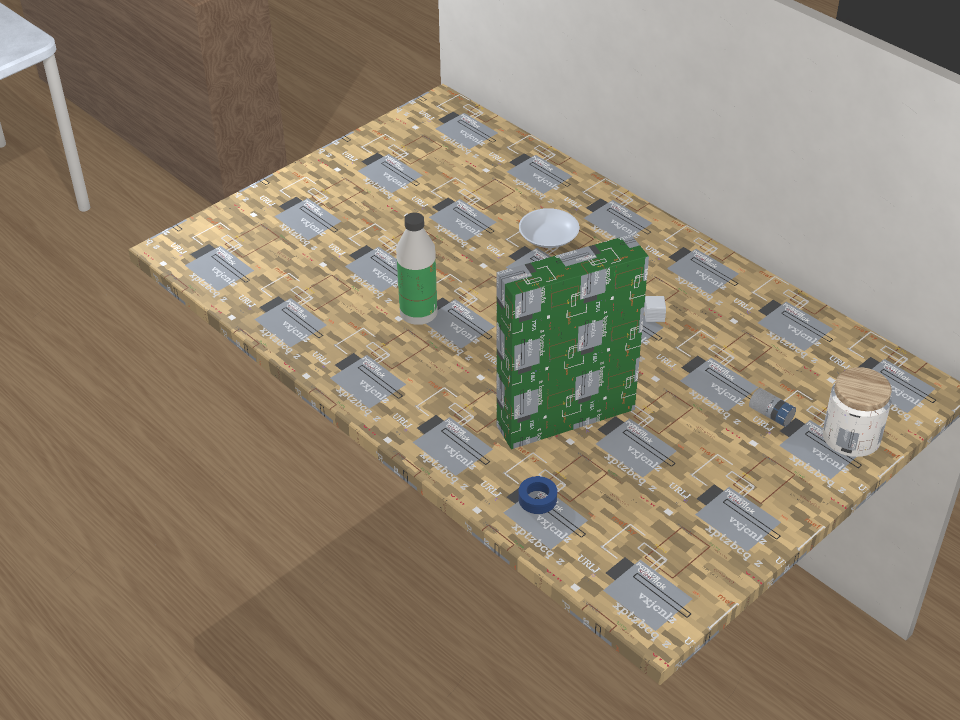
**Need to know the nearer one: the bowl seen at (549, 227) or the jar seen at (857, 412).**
the jar

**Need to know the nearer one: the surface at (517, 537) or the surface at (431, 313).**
the surface at (517, 537)

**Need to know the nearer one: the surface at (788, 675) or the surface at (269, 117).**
the surface at (788, 675)

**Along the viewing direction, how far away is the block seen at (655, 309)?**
2.33 m

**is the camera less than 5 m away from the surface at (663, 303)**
yes

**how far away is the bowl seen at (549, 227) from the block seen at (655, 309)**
0.29 m

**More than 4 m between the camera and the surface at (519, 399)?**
no

